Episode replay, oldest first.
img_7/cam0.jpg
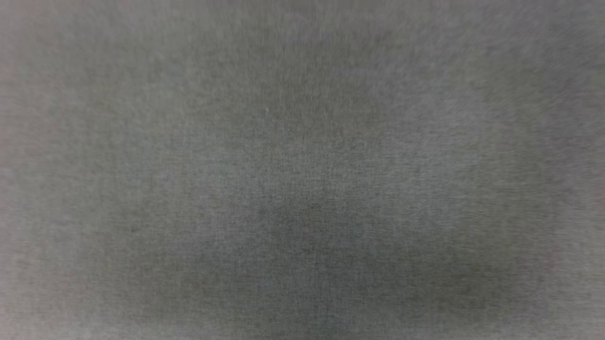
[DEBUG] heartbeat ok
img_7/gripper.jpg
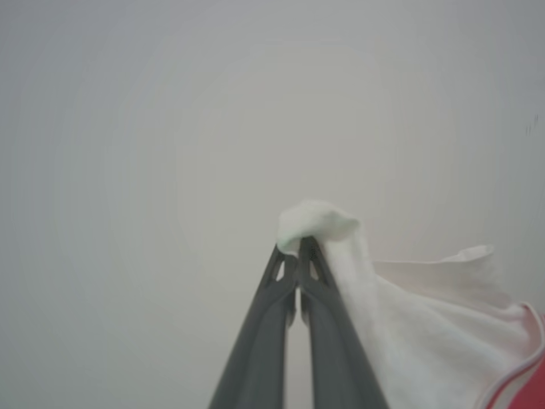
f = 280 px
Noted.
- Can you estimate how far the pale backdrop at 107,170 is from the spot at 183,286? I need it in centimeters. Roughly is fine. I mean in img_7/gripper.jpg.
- 17 cm.
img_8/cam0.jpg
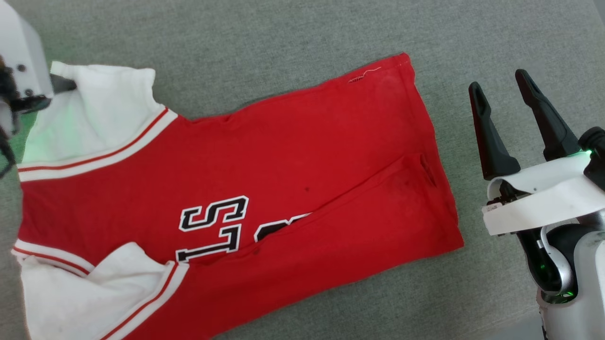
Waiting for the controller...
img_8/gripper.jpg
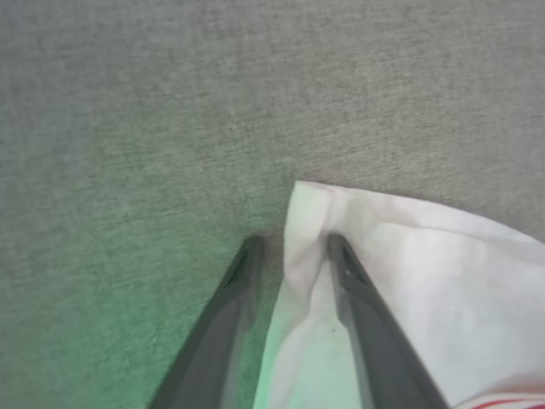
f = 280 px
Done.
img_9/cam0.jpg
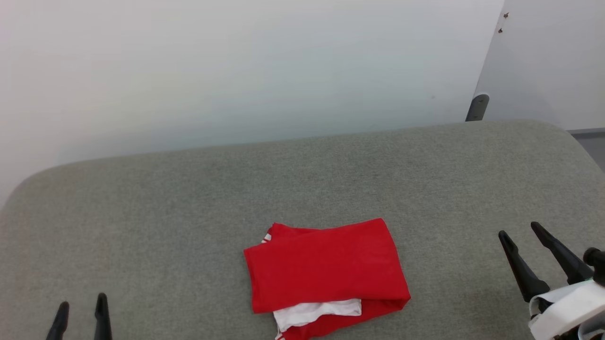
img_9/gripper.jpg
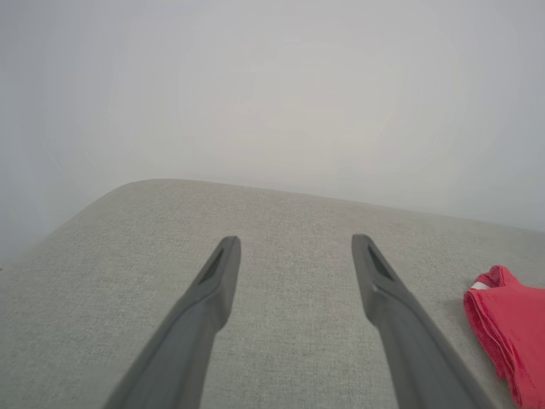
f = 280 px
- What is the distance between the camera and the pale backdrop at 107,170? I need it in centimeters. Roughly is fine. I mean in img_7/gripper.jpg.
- 36 cm.
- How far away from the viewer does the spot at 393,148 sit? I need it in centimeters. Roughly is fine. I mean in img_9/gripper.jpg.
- 59 cm.
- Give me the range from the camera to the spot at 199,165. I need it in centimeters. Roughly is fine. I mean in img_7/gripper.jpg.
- 37 cm.
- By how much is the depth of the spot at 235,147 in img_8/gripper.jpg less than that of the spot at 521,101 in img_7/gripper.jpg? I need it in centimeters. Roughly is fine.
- 27 cm.
